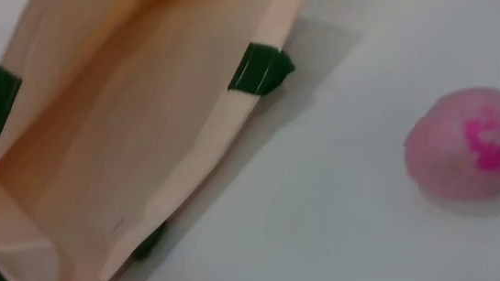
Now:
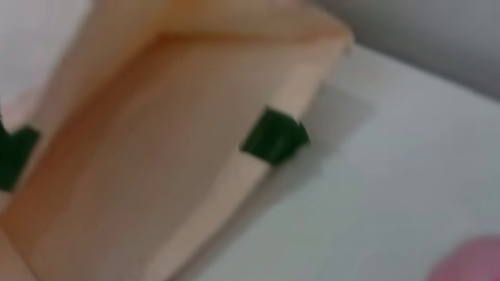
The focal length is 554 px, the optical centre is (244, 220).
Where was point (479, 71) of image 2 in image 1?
out of view
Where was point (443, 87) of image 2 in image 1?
out of view
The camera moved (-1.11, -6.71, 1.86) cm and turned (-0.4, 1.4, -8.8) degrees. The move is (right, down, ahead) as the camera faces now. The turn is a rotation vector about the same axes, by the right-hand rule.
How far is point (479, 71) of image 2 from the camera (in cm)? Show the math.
Same point in image 1: out of view, so can't triangulate
Estimated depth: about 45.0 cm
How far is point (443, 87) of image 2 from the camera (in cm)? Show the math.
Same point in image 1: out of view, so can't triangulate
Estimated depth: about 43.7 cm
